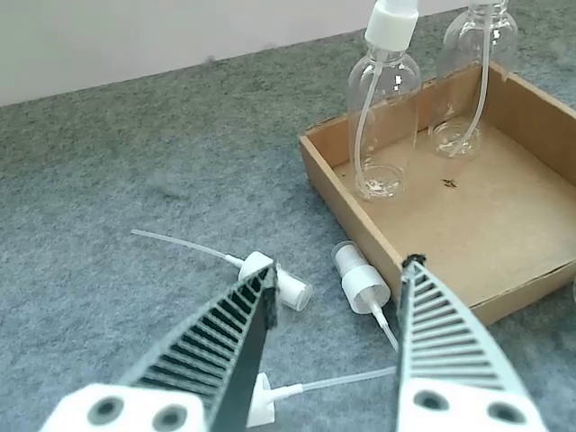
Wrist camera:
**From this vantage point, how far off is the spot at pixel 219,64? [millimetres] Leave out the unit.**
430

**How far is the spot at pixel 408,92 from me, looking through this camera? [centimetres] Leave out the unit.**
22.5

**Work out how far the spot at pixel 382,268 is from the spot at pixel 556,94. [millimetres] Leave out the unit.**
229

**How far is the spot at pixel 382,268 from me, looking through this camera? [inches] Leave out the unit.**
8.7

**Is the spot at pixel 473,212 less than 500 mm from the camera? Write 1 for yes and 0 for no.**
1

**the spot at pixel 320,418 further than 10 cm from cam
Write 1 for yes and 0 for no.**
1

